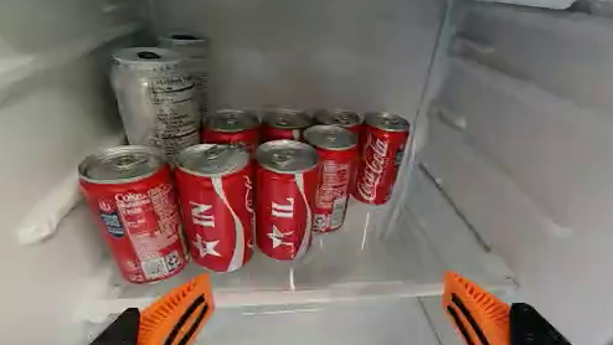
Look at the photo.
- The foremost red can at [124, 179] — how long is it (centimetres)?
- ~11.1 centimetres
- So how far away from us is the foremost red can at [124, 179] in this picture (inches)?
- ~7.7 inches
